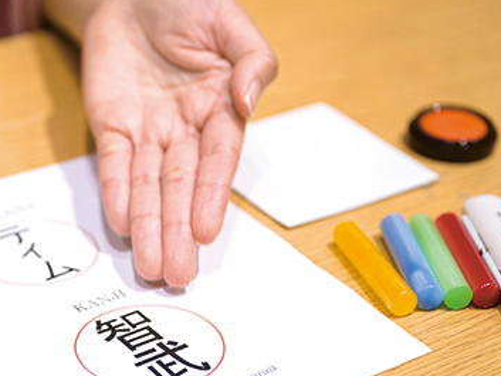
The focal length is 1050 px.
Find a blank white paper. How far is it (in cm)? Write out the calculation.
Pixel: (321, 166)
Edge pixels: (240, 163), (436, 173)
Size in the image = sqrt((436 - 240)^2 + (173 - 163)^2) = 196 px
Physical size ≈ 9.8 cm
Depth = focal length * physical size / size in the image = 1050 * 9.8 / 196 = 52.5 cm
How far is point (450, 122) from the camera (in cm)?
54.4
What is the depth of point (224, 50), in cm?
51.3
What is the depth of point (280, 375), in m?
0.402
